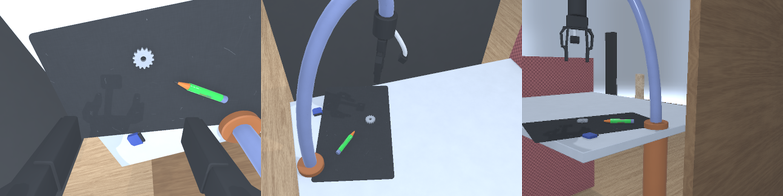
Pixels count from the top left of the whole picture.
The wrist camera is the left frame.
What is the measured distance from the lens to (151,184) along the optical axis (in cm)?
196.2

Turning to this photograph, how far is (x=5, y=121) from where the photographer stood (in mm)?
457

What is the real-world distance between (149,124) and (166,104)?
2.86 inches

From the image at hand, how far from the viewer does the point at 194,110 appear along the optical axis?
378mm

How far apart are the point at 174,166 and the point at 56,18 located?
0.772 metres

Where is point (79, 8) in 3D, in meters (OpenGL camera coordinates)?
(-0.087, 0.151, -0.274)

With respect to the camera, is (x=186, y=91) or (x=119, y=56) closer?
(x=119, y=56)

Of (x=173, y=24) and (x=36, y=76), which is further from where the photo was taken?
(x=36, y=76)

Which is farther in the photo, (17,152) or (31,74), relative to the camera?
(31,74)

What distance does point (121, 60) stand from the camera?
32.1 centimetres

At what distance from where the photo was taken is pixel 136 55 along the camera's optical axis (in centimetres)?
30.6

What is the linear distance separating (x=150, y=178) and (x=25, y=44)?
1.942 metres

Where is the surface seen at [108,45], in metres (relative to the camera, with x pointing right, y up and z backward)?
(-0.042, 0.098, -0.306)

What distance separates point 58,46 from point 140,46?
157 millimetres

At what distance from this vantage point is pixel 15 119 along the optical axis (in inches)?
19.13

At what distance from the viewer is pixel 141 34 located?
0.292 metres

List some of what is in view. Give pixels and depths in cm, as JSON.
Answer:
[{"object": "plug", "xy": [135, 138], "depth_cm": 42.7}, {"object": "gear", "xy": [144, 54], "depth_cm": 30.4}, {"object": "marker", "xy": [203, 91], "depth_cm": 33.3}]

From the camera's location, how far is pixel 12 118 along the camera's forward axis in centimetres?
48.0
